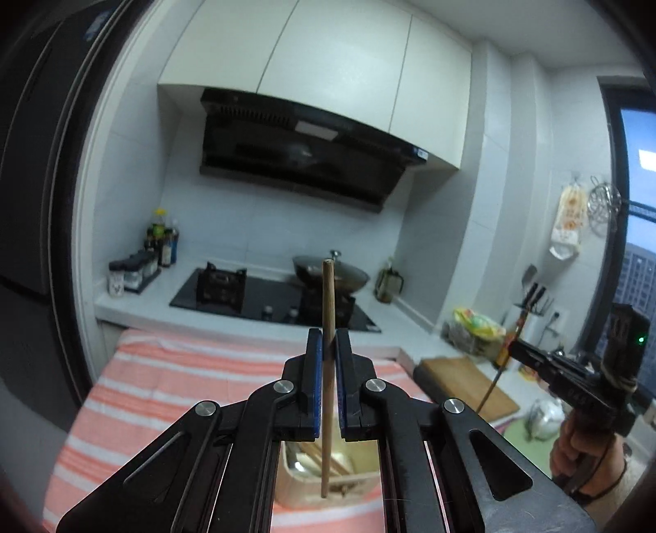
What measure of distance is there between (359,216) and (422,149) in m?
0.501

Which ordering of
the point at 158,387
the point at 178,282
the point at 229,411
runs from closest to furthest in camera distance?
the point at 229,411, the point at 158,387, the point at 178,282

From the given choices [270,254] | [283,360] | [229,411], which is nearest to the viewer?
[229,411]

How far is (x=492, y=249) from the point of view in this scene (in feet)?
3.063

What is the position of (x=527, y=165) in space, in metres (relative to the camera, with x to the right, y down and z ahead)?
(0.857, -0.448, 0.748)

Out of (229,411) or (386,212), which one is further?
(386,212)

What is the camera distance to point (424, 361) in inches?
27.75

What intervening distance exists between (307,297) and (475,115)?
43.70 inches

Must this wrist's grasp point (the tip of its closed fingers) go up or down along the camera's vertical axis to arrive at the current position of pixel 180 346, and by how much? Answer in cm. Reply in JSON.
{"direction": "down", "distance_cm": 16.4}

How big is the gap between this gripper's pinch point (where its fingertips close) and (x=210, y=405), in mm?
75

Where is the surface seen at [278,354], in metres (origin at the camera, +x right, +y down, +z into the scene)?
(-0.132, 0.234, 0.674)

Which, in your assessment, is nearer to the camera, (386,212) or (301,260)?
(301,260)

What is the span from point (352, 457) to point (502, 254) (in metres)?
0.958

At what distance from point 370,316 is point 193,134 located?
1.168m

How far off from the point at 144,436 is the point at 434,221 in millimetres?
1268

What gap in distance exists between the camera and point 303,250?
1251 millimetres

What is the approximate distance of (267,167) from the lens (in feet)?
3.249

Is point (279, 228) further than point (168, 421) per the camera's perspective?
Yes

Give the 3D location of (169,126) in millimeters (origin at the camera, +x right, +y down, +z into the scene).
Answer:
(-671, -623, 803)

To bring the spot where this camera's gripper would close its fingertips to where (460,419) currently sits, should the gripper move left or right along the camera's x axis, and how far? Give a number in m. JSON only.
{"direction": "right", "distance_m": 0.041}

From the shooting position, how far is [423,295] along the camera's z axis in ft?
3.570

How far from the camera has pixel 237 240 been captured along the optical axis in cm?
115.1

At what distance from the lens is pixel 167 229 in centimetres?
94.2

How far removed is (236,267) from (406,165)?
0.900 metres

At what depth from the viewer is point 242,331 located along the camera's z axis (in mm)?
685

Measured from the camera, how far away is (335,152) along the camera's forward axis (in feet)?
3.168

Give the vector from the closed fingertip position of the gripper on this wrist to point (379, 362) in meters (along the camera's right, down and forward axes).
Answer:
(0.179, 0.267, 0.660)
